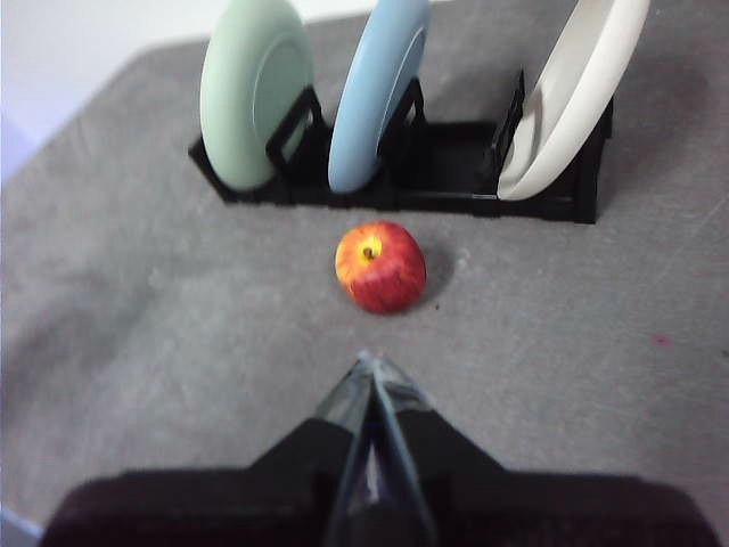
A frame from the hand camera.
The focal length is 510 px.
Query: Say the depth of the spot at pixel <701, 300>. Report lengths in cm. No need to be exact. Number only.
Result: 36
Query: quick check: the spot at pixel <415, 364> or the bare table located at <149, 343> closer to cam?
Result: spot at pixel <415, 364>
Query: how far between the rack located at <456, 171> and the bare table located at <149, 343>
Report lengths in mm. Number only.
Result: 340
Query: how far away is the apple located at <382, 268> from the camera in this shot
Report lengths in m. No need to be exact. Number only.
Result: 0.39
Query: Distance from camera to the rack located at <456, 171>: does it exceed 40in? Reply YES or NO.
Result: NO
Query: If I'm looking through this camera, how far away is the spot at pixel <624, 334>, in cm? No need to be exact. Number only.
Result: 36
